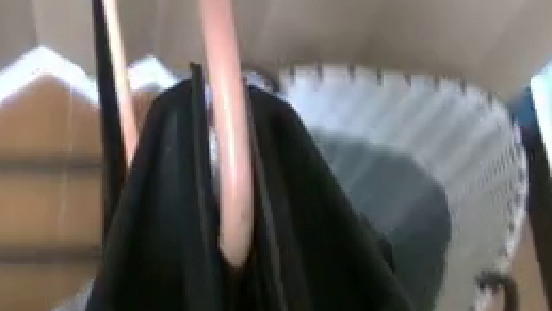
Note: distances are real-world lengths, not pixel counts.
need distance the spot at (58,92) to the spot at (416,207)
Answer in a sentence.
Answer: The distance separating the spot at (58,92) and the spot at (416,207) is roughly 0.599 m.
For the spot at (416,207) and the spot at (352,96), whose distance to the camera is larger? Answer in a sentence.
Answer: When the spot at (416,207) and the spot at (352,96) are compared by camera distance, the farther is the spot at (416,207).
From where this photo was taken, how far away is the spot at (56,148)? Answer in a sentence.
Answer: The photo places the spot at (56,148) at a depth of 1.105 m.
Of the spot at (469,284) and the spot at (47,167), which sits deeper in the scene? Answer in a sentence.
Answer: Of the spot at (469,284) and the spot at (47,167), the one farther from the camera is the spot at (47,167).
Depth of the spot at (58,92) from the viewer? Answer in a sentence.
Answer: The camera's distance to the spot at (58,92) comes out to 1.138 m.
